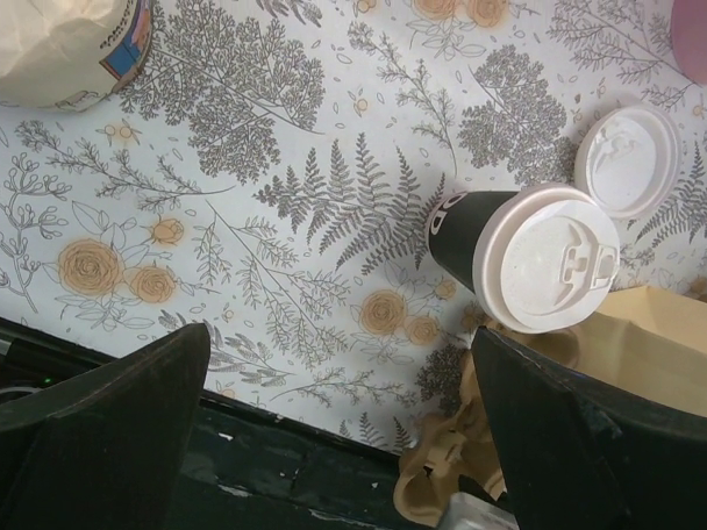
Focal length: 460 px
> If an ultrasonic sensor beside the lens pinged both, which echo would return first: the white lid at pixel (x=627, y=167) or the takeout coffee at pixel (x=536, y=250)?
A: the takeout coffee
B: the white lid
A
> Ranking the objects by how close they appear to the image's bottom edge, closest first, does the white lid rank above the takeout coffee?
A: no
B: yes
A
